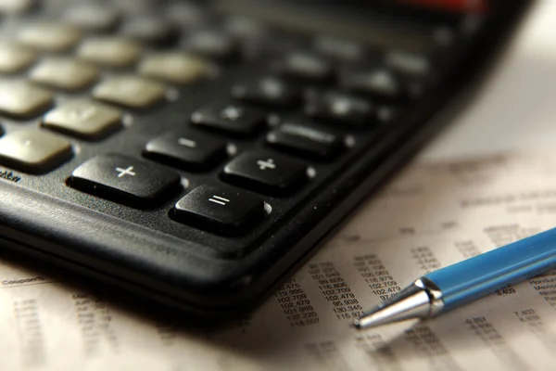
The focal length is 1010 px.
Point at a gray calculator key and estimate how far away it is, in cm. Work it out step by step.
Pixel: (83, 119)
Opposite edges: (44, 118), (120, 121)
Size in the image = √((120 - 44)² + (121 - 118)²) = 76 px
Actual size ≈ 1.2 cm
Depth = focal length × actual size / size in the image = 1010 × 1.2 / 76 = 15.9 cm
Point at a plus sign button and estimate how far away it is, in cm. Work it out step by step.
Pixel: (125, 180)
Opposite edges: (71, 174), (179, 186)
Size in the image = √((179 - 71)² + (186 - 174)²) = 109 px
Actual size ≈ 1.6 cm
Depth = focal length × actual size / size in the image = 1010 × 1.6 / 109 = 14.8 cm
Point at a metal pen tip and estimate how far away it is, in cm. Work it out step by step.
Pixel: (398, 308)
Opposite edges: (353, 325), (430, 296)
Size in the image = √((430 - 353)² + (325 - 296)²) = 82 px
Actual size ≈ 1.1 cm
Depth = focal length × actual size / size in the image = 1010 × 1.1 / 82 = 13.5 cm
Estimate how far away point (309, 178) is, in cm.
15.5
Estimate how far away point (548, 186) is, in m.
0.17
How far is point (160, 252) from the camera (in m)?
0.14
